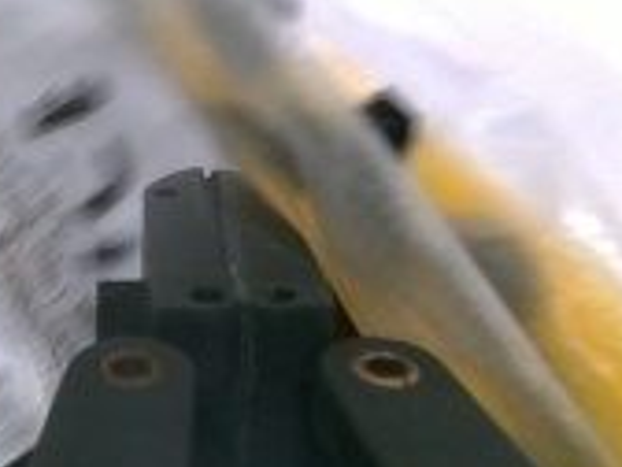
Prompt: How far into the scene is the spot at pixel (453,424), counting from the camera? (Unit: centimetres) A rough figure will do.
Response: 7cm

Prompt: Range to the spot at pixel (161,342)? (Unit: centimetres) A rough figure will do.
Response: 8cm

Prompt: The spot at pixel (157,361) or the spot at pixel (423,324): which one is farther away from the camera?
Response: The spot at pixel (423,324)

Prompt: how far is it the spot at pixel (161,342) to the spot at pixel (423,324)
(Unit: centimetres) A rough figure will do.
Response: 4cm

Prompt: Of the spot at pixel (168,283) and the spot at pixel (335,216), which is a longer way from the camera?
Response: The spot at pixel (335,216)

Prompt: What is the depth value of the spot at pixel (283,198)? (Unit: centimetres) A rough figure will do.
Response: 11cm

